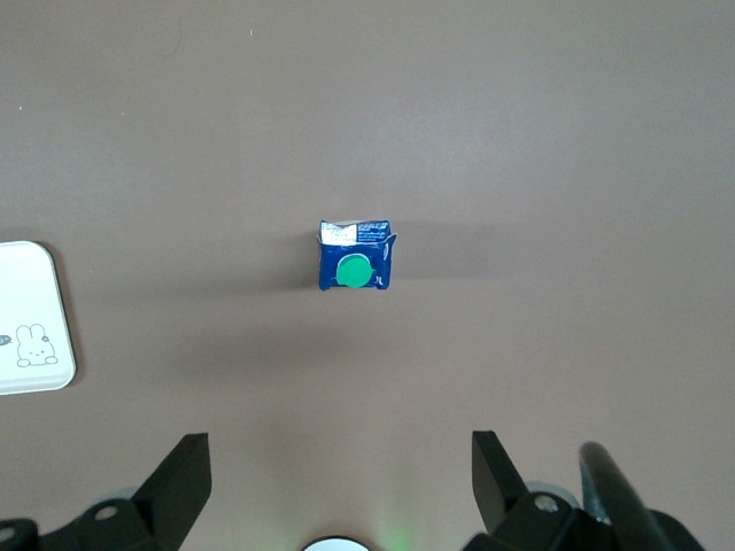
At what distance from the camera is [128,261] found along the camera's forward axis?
629 mm

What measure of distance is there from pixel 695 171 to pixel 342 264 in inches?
20.81

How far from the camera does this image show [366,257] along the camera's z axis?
16.67 inches

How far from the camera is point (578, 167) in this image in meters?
0.607

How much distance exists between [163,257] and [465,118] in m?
0.462

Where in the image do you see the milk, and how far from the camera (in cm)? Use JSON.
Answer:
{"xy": [355, 256], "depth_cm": 42.0}

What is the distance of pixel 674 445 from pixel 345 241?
634mm

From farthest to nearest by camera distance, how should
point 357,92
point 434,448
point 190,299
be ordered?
point 434,448 → point 190,299 → point 357,92

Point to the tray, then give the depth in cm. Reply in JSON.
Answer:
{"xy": [29, 317], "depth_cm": 63.5}

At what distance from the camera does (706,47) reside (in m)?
0.580

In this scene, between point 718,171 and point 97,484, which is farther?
point 97,484

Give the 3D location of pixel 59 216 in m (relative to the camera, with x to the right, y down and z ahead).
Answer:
(-0.436, -0.086, 0.617)

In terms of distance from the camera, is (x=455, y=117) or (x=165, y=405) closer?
(x=455, y=117)

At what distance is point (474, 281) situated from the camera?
2.086 feet

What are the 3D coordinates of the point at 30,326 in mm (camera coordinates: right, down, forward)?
(-492, 71, 637)

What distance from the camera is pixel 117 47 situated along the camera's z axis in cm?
57.9

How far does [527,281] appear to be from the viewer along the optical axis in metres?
0.636

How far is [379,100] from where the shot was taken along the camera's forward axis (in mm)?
592

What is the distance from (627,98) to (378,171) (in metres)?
0.349
